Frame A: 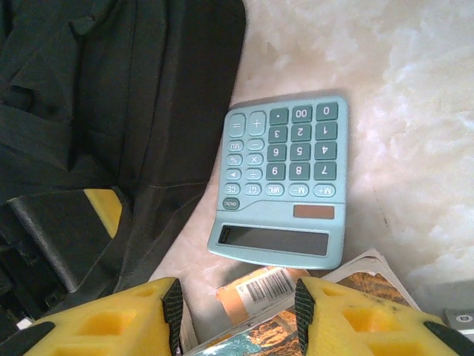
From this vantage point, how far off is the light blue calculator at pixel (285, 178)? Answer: 25.5 centimetres.
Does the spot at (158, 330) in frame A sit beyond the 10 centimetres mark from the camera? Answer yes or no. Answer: No.
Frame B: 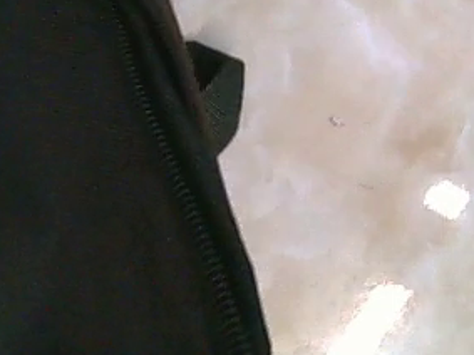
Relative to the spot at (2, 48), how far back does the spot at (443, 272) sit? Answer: 6.7 centimetres.
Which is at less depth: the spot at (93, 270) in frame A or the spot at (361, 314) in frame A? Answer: The spot at (361, 314) in frame A.
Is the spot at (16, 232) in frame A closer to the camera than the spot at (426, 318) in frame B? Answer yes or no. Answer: Yes.
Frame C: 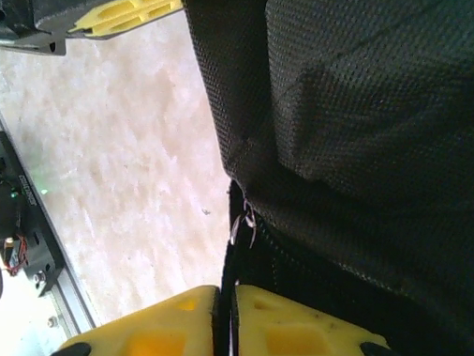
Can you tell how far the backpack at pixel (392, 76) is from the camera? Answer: 5.2 centimetres.
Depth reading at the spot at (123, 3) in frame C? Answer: 8.7 centimetres.
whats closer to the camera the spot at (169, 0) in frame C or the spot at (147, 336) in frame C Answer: The spot at (147, 336) in frame C.
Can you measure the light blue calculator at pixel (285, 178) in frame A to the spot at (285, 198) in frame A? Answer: 1.8 centimetres.
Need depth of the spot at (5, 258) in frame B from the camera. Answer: 20.3 centimetres.
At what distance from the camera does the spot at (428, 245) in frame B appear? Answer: 26.3 centimetres.
